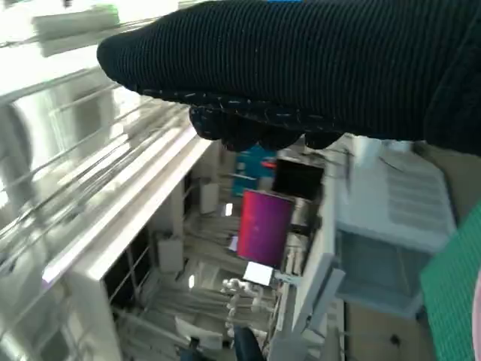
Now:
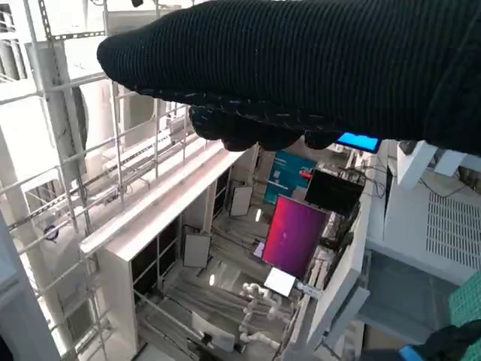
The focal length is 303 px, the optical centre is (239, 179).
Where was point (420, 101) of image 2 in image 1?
on the gripper
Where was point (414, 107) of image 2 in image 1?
on the gripper
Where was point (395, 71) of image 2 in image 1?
on the gripper
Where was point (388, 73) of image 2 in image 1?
on the gripper
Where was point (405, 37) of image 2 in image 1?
on the gripper
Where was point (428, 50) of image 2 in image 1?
on the gripper
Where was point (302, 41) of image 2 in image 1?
on the gripper
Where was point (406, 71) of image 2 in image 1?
on the gripper
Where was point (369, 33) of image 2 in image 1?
on the gripper
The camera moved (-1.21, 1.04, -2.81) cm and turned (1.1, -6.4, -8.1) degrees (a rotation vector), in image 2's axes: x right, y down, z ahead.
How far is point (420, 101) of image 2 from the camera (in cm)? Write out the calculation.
Same point in image 1: it moves with the camera, so can't triangulate
Estimated depth ≈ 5.3 cm
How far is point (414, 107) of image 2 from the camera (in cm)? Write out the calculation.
Same point in image 1: it moves with the camera, so can't triangulate
Estimated depth ≈ 5.4 cm
